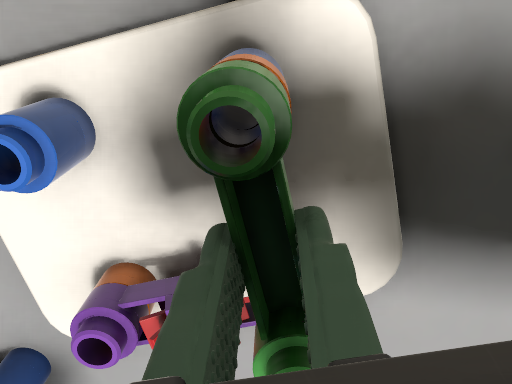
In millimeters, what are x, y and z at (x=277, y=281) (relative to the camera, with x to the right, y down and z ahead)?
(8, 35, 158)

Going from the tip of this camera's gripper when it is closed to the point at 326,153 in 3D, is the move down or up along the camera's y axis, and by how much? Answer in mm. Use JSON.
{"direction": "up", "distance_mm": 37}

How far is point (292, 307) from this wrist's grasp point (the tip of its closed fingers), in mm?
32

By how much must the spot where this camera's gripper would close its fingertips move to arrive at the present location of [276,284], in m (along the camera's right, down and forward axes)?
(0.003, 0.019, 0.007)

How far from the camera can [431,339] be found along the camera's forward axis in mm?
281

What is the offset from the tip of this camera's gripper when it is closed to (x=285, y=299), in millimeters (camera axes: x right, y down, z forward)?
(7, 25, 9)

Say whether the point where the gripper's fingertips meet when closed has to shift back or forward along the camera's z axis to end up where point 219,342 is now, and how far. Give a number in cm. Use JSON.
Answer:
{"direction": "back", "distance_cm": 5.2}

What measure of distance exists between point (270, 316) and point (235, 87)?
3.71 inches

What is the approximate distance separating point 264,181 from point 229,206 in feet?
0.06

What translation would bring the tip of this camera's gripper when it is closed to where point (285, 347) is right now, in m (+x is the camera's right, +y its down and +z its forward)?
(0.006, 0.040, -0.002)

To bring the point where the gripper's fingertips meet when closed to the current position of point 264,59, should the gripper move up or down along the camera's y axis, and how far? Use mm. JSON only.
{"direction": "up", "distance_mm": 65}

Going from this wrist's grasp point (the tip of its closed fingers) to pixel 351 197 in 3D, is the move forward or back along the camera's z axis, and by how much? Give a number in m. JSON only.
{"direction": "forward", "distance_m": 0.061}

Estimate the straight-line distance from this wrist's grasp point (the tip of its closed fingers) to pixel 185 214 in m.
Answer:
0.08

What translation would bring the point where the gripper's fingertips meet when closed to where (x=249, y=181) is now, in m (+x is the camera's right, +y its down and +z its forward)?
(-0.007, -0.021, -0.010)

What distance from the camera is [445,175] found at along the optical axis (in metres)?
0.23

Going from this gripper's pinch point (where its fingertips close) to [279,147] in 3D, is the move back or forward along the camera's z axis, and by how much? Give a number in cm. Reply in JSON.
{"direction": "back", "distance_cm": 3.1}

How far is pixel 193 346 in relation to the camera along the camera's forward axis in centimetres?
9.1

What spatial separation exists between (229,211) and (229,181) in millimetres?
11

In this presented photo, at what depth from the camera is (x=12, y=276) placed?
27.4cm

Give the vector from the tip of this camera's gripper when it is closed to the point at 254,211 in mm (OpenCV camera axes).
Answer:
(-6, -10, -5)
